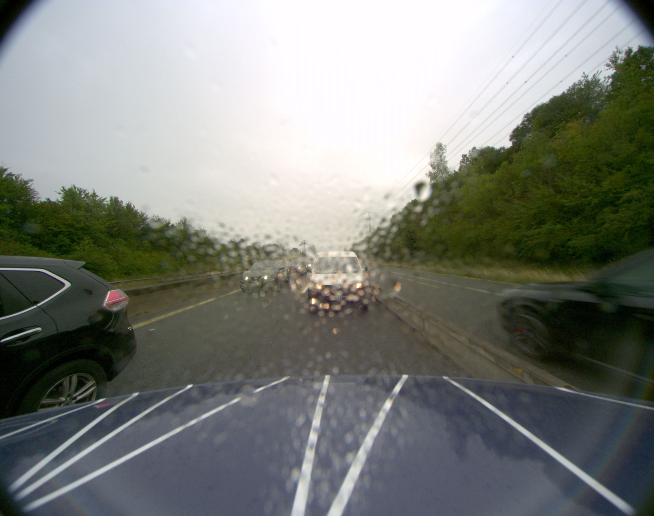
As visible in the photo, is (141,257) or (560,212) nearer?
(560,212)

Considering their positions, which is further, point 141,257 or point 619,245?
point 141,257

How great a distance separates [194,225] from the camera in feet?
176

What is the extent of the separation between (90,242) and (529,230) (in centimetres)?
4653

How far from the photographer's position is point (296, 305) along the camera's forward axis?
828 cm

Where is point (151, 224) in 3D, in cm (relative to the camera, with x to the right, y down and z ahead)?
(-3816, -781, 4965)

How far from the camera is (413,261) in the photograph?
112ft

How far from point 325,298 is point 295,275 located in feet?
56.6

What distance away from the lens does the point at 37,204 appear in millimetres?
28595

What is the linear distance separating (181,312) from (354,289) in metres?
5.98

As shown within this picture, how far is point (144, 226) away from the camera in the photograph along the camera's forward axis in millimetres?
42796

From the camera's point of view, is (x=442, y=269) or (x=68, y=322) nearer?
(x=68, y=322)

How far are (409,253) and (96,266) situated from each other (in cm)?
4080

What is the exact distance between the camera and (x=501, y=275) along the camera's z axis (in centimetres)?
1323

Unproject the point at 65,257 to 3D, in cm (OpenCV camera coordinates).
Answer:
(-2911, -37, 2542)

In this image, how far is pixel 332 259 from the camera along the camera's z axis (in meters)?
7.96

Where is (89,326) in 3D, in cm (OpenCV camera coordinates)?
(-246, 68, 236)

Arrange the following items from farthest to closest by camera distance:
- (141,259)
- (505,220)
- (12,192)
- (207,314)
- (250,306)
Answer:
(141,259), (12,192), (505,220), (250,306), (207,314)

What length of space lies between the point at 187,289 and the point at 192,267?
150ft

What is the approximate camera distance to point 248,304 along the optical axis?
8.83 meters

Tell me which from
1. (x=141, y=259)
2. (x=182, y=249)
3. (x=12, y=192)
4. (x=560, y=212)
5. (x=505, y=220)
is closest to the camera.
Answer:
(x=560, y=212)

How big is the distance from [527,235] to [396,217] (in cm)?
4080

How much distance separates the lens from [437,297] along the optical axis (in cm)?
894
